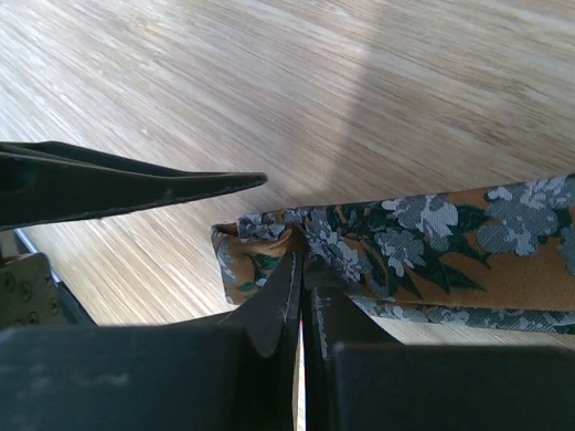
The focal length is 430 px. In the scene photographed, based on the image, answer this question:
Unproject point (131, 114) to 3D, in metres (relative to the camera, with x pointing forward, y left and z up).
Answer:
(0.227, 0.080, 0.052)

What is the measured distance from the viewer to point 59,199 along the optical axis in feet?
0.338

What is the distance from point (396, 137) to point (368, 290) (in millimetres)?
48

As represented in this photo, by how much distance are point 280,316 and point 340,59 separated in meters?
0.080

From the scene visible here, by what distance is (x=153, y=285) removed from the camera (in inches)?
10.48

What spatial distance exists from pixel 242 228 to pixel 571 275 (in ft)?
0.360

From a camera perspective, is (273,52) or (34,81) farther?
(34,81)

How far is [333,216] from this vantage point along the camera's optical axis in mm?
140

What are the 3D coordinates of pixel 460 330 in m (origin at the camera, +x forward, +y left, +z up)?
(0.126, -0.052, -0.034)

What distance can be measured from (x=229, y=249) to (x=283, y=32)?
8.1cm

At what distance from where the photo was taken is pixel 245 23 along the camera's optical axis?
0.501ft

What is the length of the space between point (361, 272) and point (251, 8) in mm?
97

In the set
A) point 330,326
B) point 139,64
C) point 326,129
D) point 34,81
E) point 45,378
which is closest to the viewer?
point 45,378

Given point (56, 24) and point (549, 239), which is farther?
point (56, 24)

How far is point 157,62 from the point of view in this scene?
198mm

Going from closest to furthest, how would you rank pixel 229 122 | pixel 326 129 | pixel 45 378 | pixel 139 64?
pixel 45 378
pixel 326 129
pixel 229 122
pixel 139 64

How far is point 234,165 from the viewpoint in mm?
179

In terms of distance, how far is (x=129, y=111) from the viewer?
22.9 cm

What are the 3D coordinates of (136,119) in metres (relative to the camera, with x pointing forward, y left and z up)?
(0.226, 0.077, 0.049)

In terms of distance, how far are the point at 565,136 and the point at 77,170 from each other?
0.114 m

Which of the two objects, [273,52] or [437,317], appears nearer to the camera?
[437,317]

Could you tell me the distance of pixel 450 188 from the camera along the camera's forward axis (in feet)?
0.379

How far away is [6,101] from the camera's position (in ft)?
1.213
